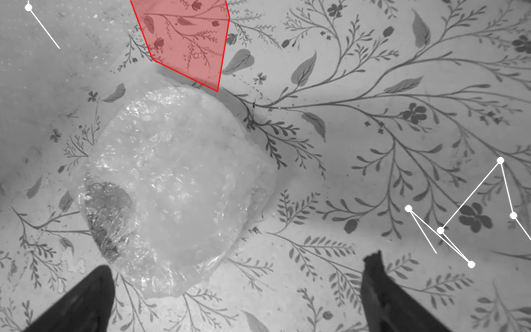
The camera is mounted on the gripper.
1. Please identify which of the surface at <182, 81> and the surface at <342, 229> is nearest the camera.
the surface at <342, 229>
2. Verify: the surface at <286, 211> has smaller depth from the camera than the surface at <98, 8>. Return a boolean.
true
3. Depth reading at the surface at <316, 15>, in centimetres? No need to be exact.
about 23 cm
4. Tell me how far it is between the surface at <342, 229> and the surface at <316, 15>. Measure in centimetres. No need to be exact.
about 17 cm
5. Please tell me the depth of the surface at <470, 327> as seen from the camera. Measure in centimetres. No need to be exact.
about 19 cm
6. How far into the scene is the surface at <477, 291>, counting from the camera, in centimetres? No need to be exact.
about 19 cm
